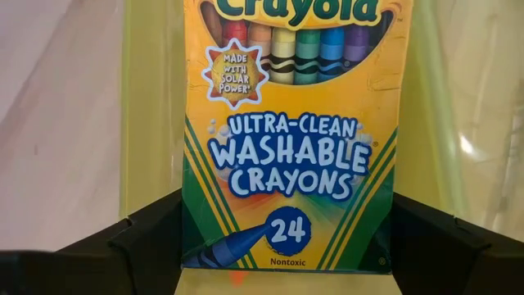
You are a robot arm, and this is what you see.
Viewed through the wrist-mounted camera, the crayon box at pixel (291,139) is displaced vertically from the gripper's boresight by 30 millimeters up.
